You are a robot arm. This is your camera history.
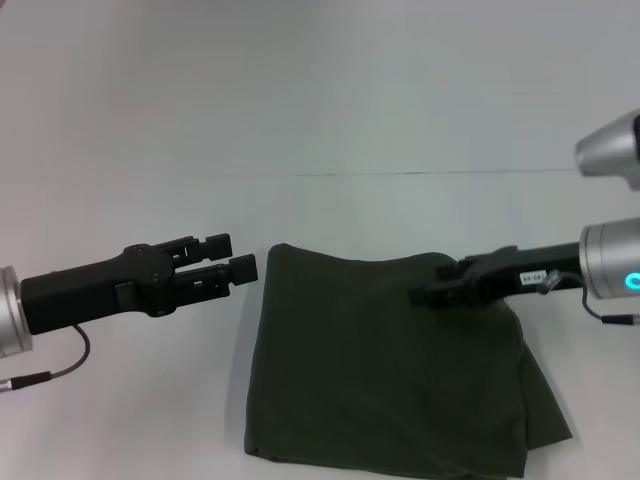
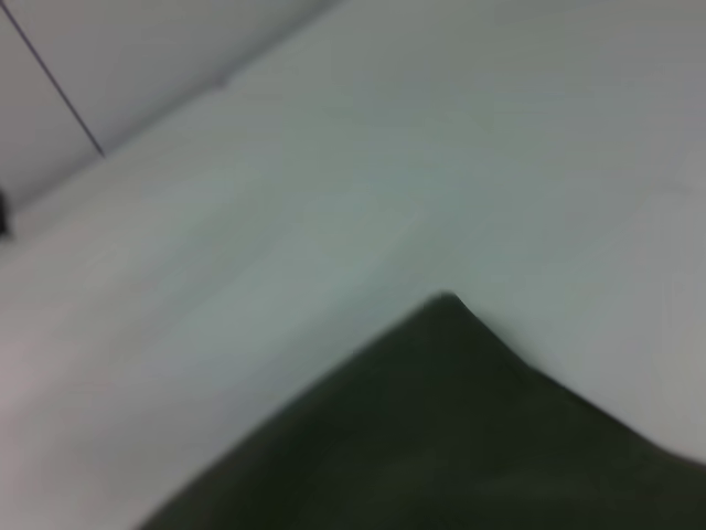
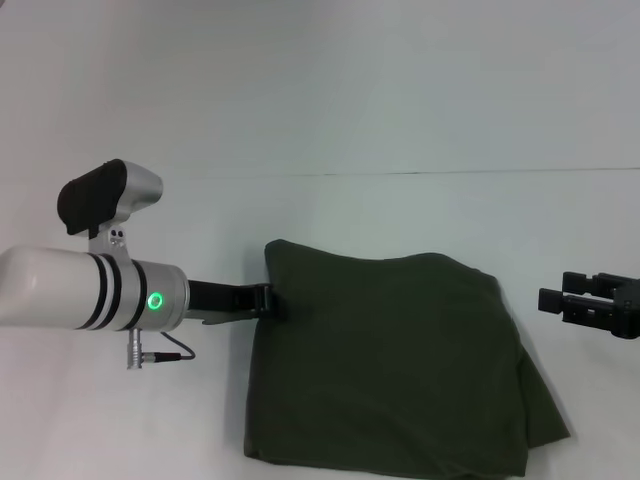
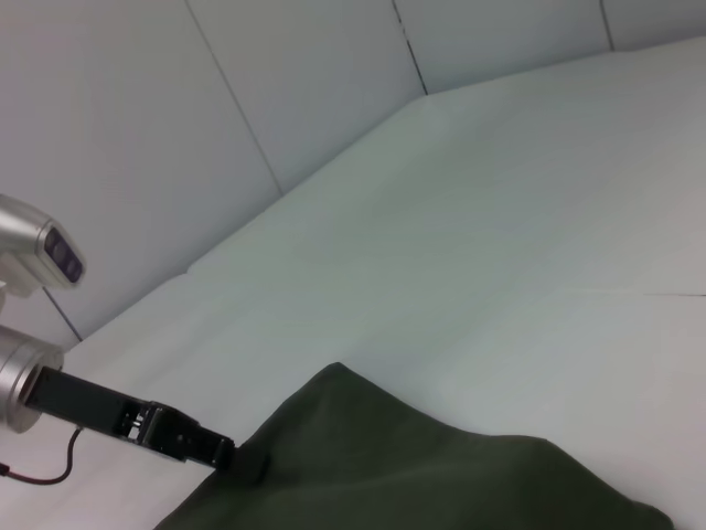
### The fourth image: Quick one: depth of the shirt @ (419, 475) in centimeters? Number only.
38.2

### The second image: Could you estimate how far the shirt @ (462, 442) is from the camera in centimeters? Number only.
31.1

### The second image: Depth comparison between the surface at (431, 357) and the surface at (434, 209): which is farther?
surface at (434, 209)

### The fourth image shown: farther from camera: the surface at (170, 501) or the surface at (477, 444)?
surface at (170, 501)

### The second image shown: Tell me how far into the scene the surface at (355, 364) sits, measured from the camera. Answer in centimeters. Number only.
37.3

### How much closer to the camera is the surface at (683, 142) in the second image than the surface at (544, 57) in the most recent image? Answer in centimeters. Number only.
61.7

